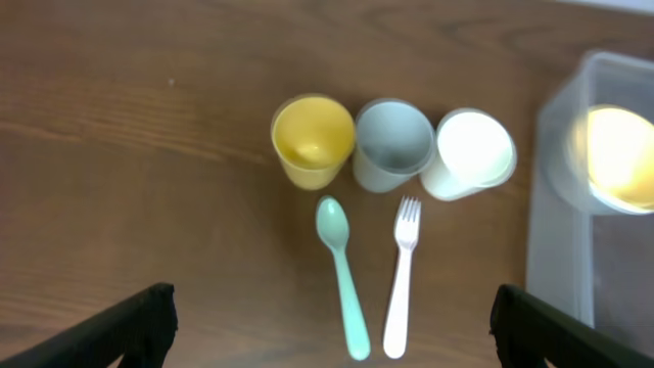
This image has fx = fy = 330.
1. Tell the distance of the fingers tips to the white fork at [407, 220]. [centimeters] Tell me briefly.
That's about 28.7 cm.
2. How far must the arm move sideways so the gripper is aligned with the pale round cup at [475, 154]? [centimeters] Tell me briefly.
It comes to 14.9 cm to the right.
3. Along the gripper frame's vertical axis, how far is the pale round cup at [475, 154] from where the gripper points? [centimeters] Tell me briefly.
Shift 4.8 cm down.
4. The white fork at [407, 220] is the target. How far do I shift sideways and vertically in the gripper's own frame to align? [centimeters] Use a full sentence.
The gripper should go 8.7 cm to the right and 12.5 cm down.
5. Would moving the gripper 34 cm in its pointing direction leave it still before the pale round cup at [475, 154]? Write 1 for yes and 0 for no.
0
